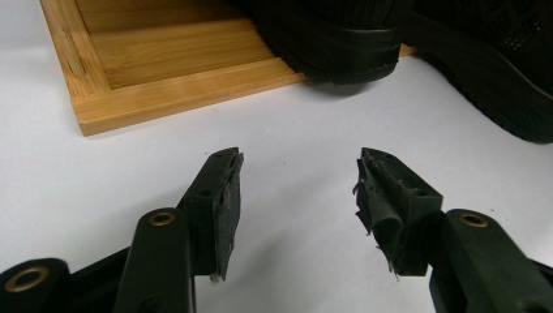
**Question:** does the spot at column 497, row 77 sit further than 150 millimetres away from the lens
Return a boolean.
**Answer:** true

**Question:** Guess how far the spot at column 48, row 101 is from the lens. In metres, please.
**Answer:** The spot at column 48, row 101 sits about 0.157 metres away.

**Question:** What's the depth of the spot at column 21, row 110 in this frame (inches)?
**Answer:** Somewhere near 5.9 inches.

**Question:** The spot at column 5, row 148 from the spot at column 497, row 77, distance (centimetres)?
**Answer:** I'd say 32.5 centimetres.

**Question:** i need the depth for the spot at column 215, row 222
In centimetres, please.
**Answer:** That's 7.3 centimetres.

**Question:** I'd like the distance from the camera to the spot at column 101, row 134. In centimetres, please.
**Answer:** Estimated at 15.2 centimetres.

